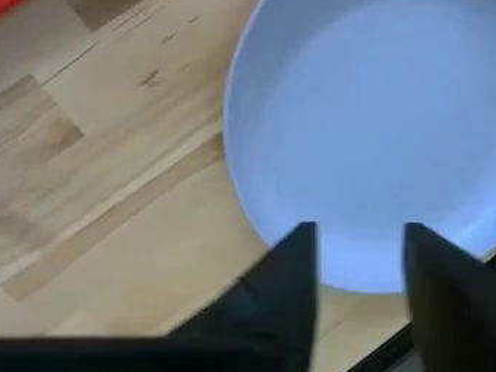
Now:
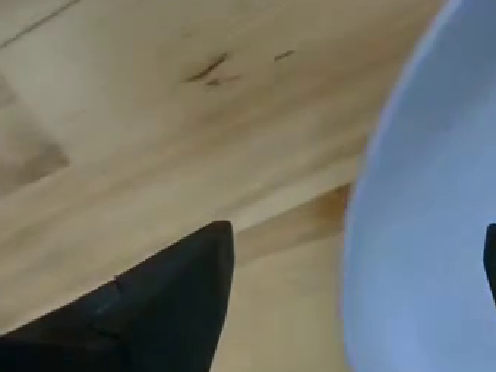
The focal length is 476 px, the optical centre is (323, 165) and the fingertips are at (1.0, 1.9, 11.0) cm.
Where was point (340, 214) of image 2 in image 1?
[224, 146]
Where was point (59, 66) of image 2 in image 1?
[76, 86]
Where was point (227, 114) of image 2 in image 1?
[161, 99]
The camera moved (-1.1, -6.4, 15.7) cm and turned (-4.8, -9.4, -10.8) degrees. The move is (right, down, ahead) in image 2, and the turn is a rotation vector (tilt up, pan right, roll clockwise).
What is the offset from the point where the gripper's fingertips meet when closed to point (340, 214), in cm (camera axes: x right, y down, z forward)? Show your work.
Match in image 1: (224, 146)
Lens distortion: small
Corrected for the turn = (224, 146) rotated by (4.8, 9.4, 10.8) degrees = (312, 96)
Shift in y = 96 − 214 = -118 px
Pixels from centre = 96 − 165 = -69 px
Depth = (focal length × move down − pixels from centre × move ahead) / shift = (476 × (-6.4) − (-69) × 15.7) / (-118) = (-3046.4 − (-1083.3)) / (-118) = -1963.1 / (-118) = 16.6 cm
Right of the camera = (x − centre x) × depth / focal length = (340 − 323) × 16.6 / 476 = 0.6 cm
Down from the camera = (y − centre y) × depth / focal length = (214 − 165) × 16.6 / 476 = 1.7 cm
From the fingertips = (right, down, depth) − fingertips = (0.6, 1.7, 16.6) − (1.0, 1.9, 11.0) = (-0.4, -0.2, 5.6) cm
Between the fingers? no
